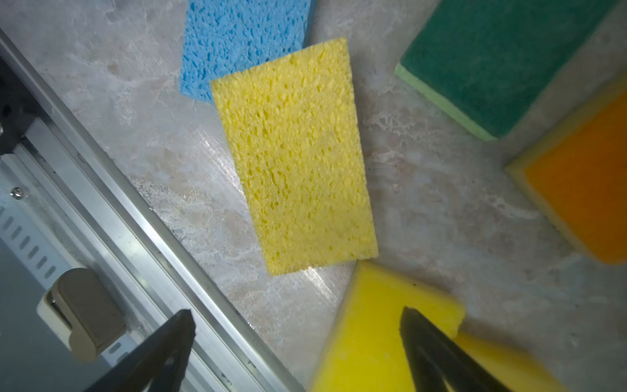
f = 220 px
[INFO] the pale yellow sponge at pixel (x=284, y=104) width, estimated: 7.5 cm
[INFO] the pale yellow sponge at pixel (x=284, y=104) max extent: 11.9 cm
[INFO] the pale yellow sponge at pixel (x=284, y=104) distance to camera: 12.3 cm
